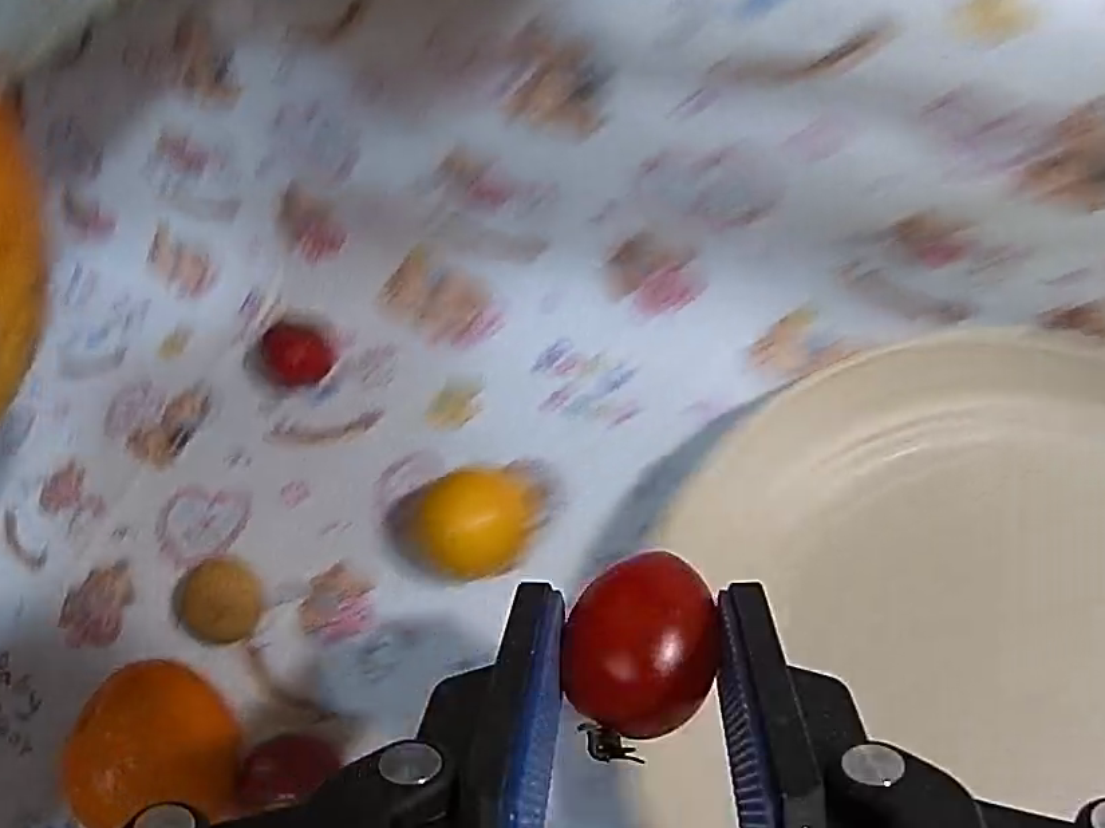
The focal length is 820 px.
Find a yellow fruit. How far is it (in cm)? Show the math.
Location: (473, 520)
Edge pixels: (414, 523), (535, 523)
Apparent size = 535 − 414 = 121 px
Physical size ≈ 3.1 cm
Depth = focal length × physical size / apparent size = 820 × 3.1 / 121 = 21.0 cm
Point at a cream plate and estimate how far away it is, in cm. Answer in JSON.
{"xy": [1042, 604], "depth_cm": 18.3}
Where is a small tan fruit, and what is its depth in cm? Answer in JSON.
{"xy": [221, 598], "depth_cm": 19.1}
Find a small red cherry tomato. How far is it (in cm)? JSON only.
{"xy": [640, 658], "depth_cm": 10.7}
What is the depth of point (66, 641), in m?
0.202
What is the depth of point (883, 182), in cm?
19.3
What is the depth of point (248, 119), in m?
0.246
